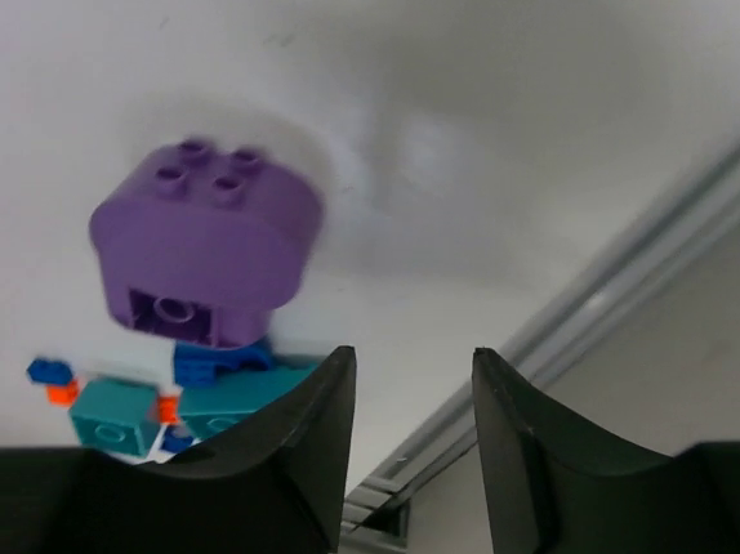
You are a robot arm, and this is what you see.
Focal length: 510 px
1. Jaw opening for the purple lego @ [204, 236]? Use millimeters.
A grasp on the purple lego @ [204, 236] requires a jaw opening of about 60 mm.
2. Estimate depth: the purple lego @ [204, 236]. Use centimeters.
Measured from the camera, the purple lego @ [204, 236] is 14.4 cm away.
